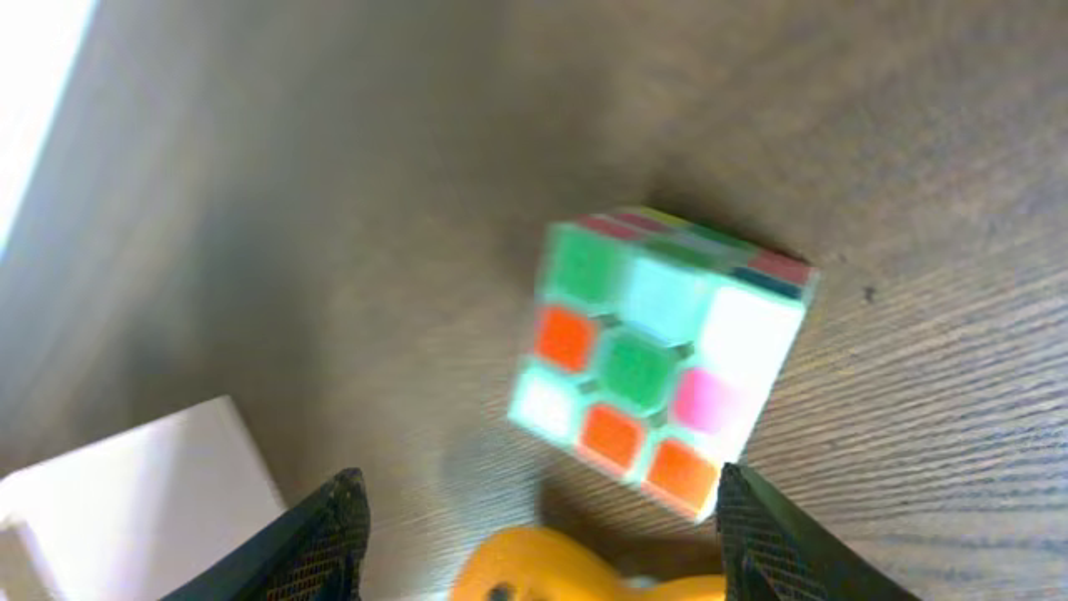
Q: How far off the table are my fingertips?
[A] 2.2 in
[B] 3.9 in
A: B
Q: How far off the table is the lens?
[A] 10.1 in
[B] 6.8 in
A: B
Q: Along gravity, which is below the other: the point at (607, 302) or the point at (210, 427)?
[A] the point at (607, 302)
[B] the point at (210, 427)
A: B
